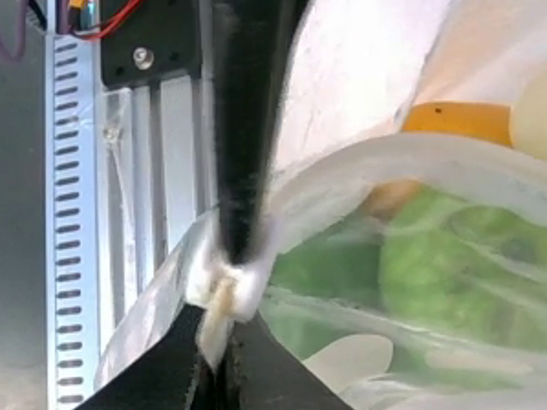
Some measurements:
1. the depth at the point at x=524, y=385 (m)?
0.349
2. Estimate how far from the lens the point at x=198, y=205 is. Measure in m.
0.438
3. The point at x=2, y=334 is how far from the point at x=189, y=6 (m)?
0.249
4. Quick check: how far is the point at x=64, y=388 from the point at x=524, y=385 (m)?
0.269
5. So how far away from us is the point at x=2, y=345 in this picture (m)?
0.460
